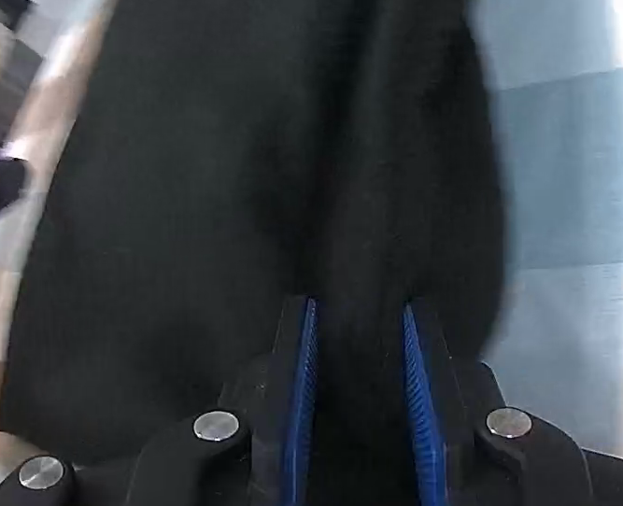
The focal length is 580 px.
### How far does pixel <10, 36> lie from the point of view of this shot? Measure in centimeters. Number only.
160.9

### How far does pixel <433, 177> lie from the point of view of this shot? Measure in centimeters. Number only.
16.6

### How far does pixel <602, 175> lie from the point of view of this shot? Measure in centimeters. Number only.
15.8

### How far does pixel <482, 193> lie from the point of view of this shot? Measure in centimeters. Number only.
17.0

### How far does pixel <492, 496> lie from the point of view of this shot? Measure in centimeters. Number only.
7.3

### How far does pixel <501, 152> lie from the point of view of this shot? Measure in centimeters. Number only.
18.2

